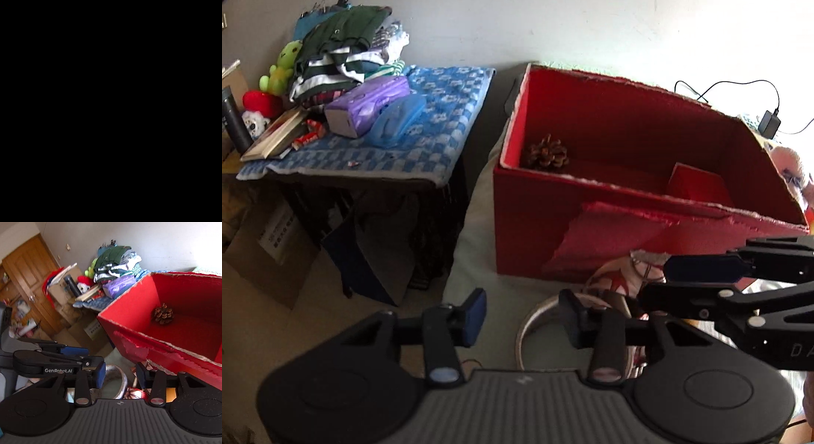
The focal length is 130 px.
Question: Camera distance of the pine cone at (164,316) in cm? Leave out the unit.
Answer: 28

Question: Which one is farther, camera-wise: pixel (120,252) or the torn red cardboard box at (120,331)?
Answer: pixel (120,252)

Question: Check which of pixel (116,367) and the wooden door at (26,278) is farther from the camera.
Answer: wooden door at (26,278)

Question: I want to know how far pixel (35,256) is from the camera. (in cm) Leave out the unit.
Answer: 163

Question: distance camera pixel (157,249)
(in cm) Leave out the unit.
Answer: 57

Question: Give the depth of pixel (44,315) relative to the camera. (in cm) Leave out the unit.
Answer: 207

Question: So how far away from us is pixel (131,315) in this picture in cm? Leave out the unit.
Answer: 27

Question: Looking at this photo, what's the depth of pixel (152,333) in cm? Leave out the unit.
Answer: 30

